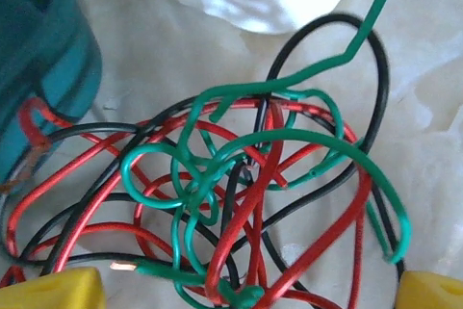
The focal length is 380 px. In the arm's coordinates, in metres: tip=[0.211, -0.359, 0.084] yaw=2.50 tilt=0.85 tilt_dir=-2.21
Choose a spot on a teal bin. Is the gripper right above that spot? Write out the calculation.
Teal bin: at (14, 38)
Spot straight below the gripper: (248, 296)
Gap right in the image ≈ -0.126 m
Gap up in the image ≈ 0.127 m
Image right, in the arm's axes = (cos(yaw), sin(yaw)) = (cos(2.50), sin(2.50)) = (-0.801, 0.598)
Image up, in the arm's axes = (-sin(yaw), cos(yaw)) = (-0.598, -0.801)
Move = gap right × image right + gap up × image up = -0.126 × (-0.801, 0.598) + 0.127 × (-0.598, -0.801) = (0.025, -0.177) m
New position = tip + move = (0.211, -0.359) + (0.025, -0.177) = (0.236, -0.536) m
Distance to move = √(0.025² + (-0.177)²) = 0.179 m
Lined up (within 0.02 m)? 0.179 ≥ 0.02, so no
